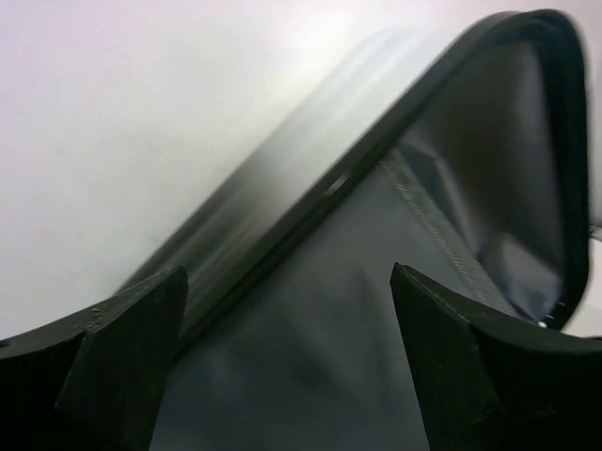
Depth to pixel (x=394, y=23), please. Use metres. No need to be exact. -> 0.30 metres
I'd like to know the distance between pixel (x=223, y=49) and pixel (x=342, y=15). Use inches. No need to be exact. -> 4 inches
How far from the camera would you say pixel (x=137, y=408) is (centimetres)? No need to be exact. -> 10 centimetres
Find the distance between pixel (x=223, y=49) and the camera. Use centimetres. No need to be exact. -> 26 centimetres
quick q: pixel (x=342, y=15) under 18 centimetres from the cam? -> no
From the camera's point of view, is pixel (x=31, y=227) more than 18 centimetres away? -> yes
